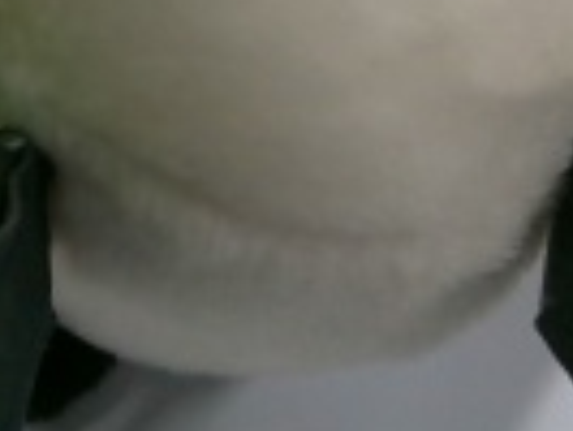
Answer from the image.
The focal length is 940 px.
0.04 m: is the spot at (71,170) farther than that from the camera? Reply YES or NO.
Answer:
YES
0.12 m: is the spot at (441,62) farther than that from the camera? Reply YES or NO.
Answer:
NO
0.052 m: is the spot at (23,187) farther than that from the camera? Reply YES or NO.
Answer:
YES
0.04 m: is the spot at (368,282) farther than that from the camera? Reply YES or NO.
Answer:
YES
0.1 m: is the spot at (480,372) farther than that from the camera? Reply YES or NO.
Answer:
YES
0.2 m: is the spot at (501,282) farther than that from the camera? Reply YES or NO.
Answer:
NO
